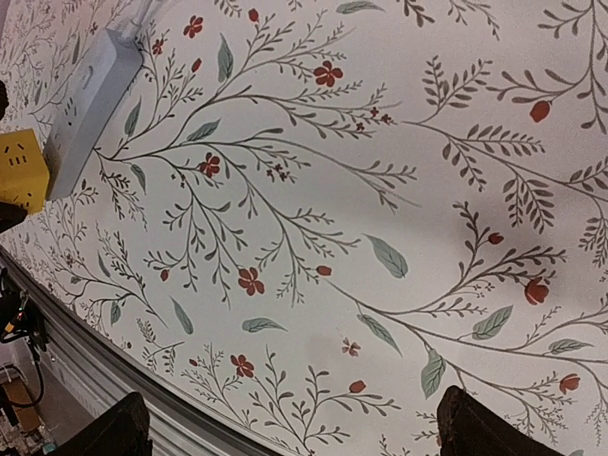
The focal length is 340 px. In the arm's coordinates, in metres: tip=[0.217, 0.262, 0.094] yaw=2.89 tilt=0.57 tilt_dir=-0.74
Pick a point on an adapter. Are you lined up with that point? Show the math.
Adapter: pixel (13, 170)
Going straight down, the gripper lands at: (375, 314)
Offset right in the picture ≈ -0.257 m
Offset up in the picture ≈ 0.091 m
Picture right, in the arm's axes = (cos(yaw), sin(yaw)) = (cos(2.89), sin(2.89)) = (-0.969, 0.249)
Picture up, in the arm's axes = (-sin(yaw), cos(yaw)) = (-0.249, -0.969)
Move = offset right * picture right + offset up * picture up = -0.257 * (-0.969, 0.249) + 0.091 * (-0.249, -0.969) = (0.226, -0.152) m
Goal = tip + move = (0.217, 0.262) + (0.226, -0.152) = (0.443, 0.110) m
Distance to move = sqrt(0.226^2 + (-0.152)^2) = 0.272 m
Lined up (within 0.02 m)? 0.272 >= 0.02, so no
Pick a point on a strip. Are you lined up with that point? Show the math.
Strip: pixel (93, 105)
Going straight down, the gripper lands at: (375, 314)
Offset right in the picture ≈ -0.198 m
Offset up in the picture ≈ 0.133 m
Picture right, in the arm's axes = (cos(yaw), sin(yaw)) = (cos(2.89), sin(2.89)) = (-0.969, 0.249)
Picture up, in the arm's axes = (-sin(yaw), cos(yaw)) = (-0.249, -0.969)
Move = offset right * picture right + offset up * picture up = -0.198 * (-0.969, 0.249) + 0.133 * (-0.249, -0.969) = (0.159, -0.178) m
Goal = tip + move = (0.217, 0.262) + (0.159, -0.178) = (0.376, 0.084) m
Distance to move = sqrt(0.159^2 + (-0.178)^2) = 0.239 m
Lined up (within 0.02 m)? 0.239 >= 0.02, so no
